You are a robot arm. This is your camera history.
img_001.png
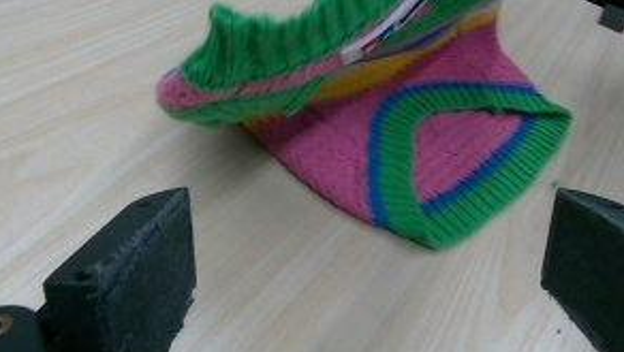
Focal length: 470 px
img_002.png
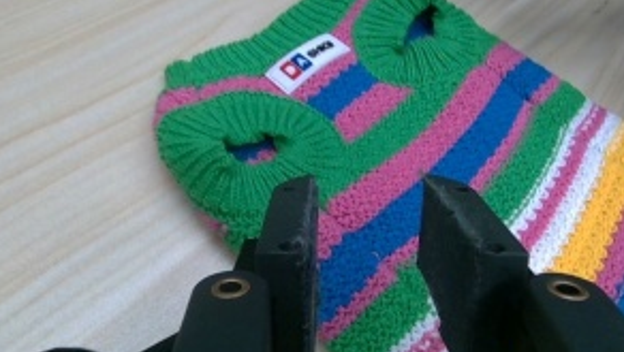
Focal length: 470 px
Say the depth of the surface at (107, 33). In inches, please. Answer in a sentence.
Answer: I'd estimate 8.3 in.
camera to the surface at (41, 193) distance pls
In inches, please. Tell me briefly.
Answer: 6.4 in or so.
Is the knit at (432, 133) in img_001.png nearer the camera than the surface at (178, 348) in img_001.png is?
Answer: no
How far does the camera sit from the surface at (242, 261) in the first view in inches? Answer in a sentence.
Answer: Its depth is about 6.8 in.
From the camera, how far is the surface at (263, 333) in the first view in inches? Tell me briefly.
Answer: 6.1 in, roughly.
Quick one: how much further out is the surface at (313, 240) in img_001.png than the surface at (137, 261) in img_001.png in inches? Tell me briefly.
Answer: by 4.4 in
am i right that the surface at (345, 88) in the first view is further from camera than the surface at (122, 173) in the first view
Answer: yes
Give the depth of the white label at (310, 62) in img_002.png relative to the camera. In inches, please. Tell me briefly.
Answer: Around 7.7 in.
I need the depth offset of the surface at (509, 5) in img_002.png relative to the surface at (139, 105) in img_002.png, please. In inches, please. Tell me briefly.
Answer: By about 2.6 in.
